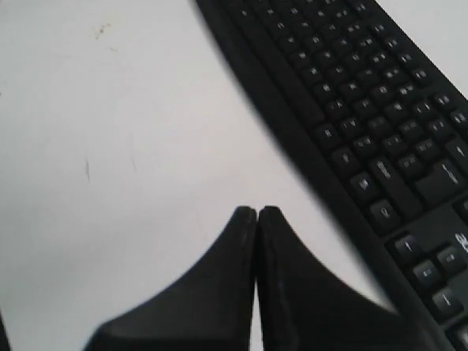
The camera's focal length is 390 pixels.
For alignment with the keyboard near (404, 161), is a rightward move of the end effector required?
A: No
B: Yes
B: Yes
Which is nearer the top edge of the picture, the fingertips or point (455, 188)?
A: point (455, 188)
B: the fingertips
A: point (455, 188)
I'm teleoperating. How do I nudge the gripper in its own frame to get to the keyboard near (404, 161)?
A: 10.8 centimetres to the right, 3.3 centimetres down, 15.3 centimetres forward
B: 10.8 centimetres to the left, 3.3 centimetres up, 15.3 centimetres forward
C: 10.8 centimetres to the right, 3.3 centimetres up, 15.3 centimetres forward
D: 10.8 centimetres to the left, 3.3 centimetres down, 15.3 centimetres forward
A: 10.8 centimetres to the right, 3.3 centimetres down, 15.3 centimetres forward
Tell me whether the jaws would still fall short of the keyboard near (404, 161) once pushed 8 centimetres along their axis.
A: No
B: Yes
B: Yes
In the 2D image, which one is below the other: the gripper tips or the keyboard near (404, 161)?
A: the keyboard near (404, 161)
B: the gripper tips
B: the gripper tips
